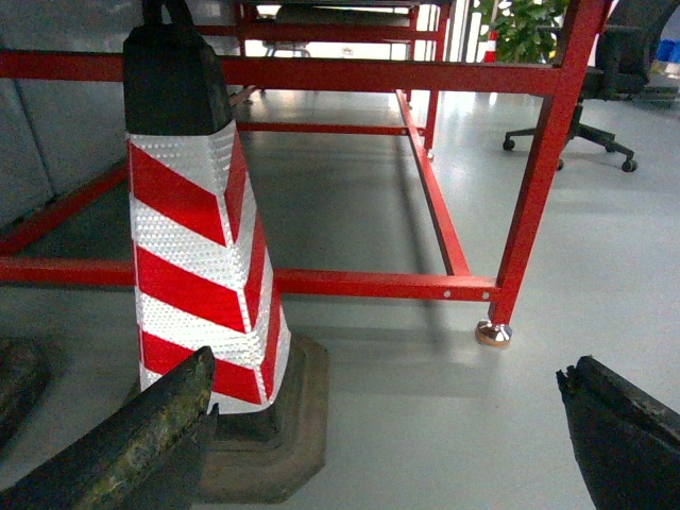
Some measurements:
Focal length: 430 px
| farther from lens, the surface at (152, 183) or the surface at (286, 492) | surface at (286, 492) |
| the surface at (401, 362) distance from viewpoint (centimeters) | 90.6 |
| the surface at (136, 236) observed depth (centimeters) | 53.0 |
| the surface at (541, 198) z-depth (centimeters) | 74.8 |
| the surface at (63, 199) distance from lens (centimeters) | 143.3 |
